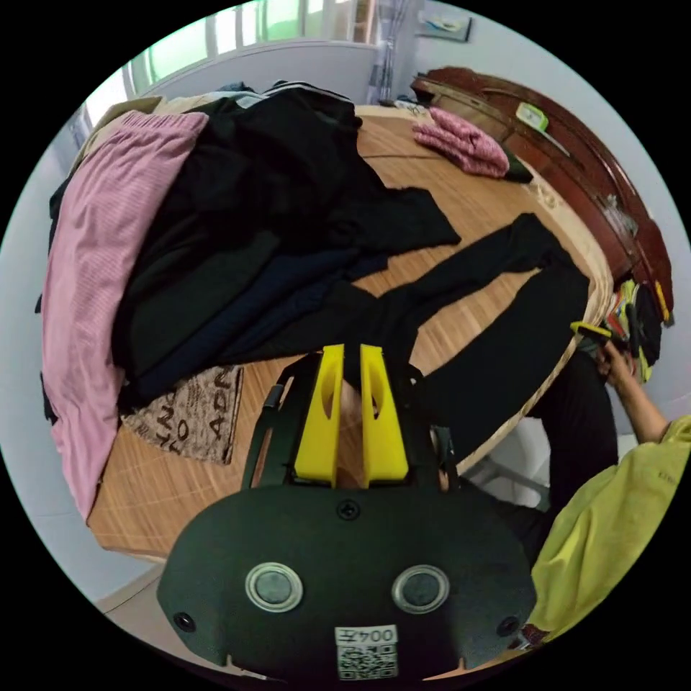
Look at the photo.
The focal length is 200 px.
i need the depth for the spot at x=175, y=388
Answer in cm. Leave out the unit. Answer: 35
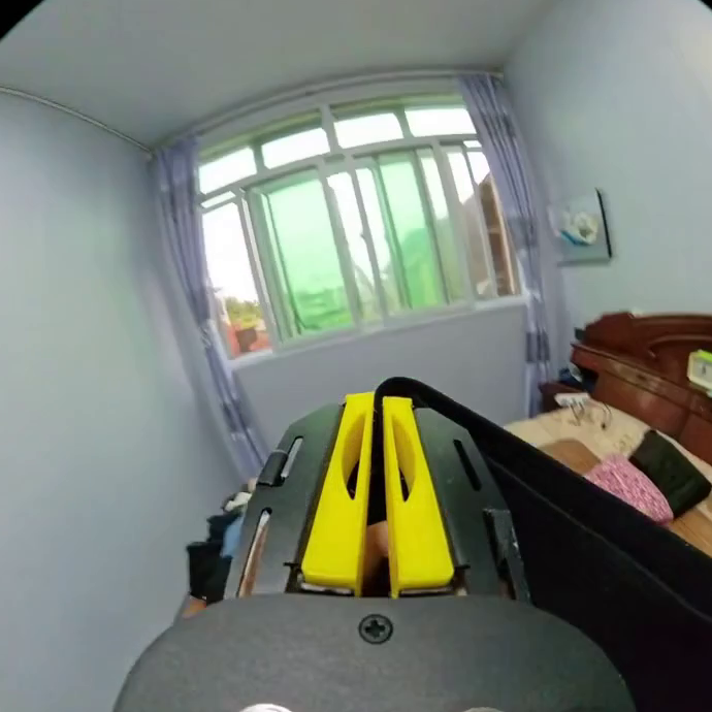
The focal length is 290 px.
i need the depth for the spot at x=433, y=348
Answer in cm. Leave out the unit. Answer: 326
